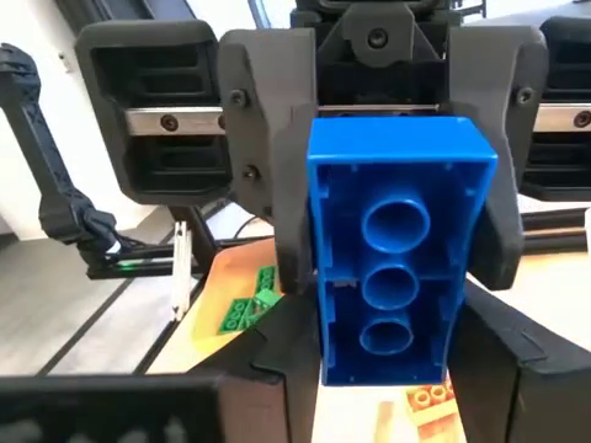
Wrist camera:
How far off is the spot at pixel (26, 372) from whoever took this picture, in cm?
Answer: 202.4 cm from the camera.
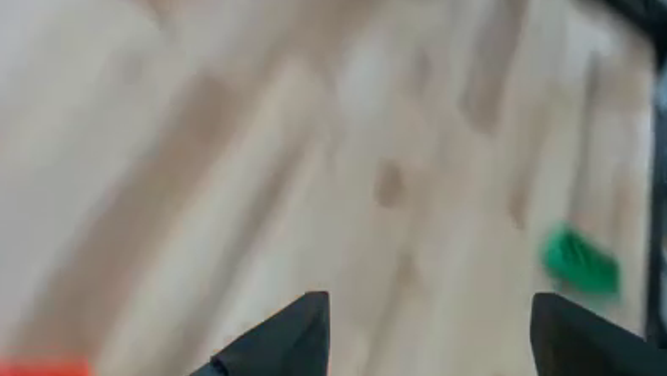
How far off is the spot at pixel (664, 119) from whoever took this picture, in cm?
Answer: 58.2 cm from the camera.
